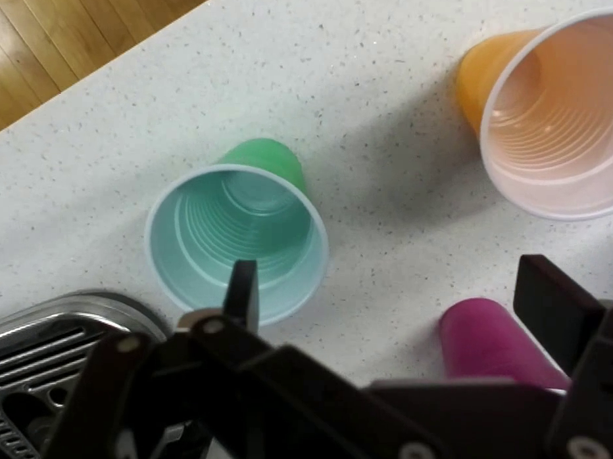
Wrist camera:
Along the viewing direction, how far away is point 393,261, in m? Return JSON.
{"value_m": 0.367}
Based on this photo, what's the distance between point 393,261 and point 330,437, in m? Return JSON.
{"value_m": 0.298}
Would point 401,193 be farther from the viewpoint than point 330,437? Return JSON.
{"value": true}
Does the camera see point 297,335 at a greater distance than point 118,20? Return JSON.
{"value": false}
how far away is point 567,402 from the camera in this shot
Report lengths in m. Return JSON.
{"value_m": 0.080}
